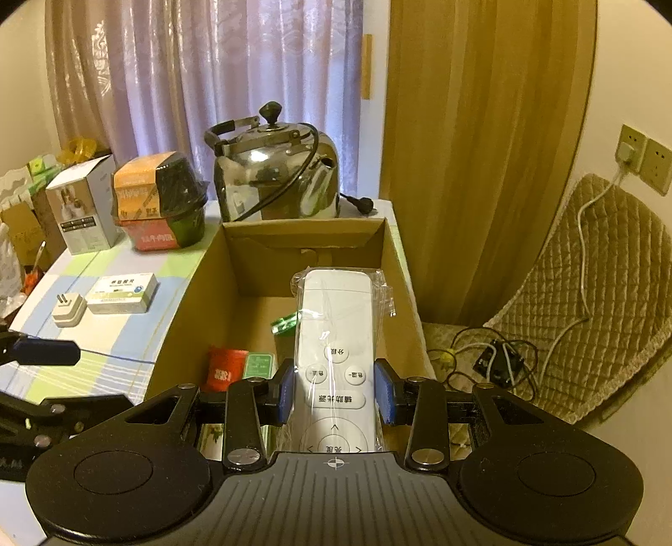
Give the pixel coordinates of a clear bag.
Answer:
[336, 336]

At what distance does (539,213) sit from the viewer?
0.693 m

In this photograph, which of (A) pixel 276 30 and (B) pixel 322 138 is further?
(A) pixel 276 30

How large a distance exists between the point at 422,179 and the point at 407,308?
483mm

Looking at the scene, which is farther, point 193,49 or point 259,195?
point 193,49

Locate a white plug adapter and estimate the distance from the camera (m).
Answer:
(67, 311), 0.394 m

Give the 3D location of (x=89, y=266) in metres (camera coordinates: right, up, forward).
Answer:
(-0.527, 0.055, 0.523)

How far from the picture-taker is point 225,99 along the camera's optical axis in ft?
4.012

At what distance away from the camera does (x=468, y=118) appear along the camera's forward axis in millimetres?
552

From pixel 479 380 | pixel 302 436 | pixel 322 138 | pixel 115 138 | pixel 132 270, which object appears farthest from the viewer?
pixel 115 138

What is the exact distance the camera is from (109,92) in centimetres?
108.9

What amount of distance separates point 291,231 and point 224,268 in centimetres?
9.9

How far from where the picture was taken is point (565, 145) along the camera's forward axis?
21.88 inches

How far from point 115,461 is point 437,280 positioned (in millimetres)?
879

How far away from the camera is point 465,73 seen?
48.5 cm

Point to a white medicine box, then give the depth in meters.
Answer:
[122, 291], 0.435 meters

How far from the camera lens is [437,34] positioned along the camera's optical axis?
0.436m

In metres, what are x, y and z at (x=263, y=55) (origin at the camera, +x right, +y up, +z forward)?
(-0.326, 1.058, 1.095)

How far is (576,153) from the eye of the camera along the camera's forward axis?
0.562 m

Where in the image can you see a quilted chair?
(588, 294)

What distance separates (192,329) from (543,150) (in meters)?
0.791

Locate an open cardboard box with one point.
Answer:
(189, 303)

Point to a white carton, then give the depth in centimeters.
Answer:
(82, 209), 48.5 centimeters
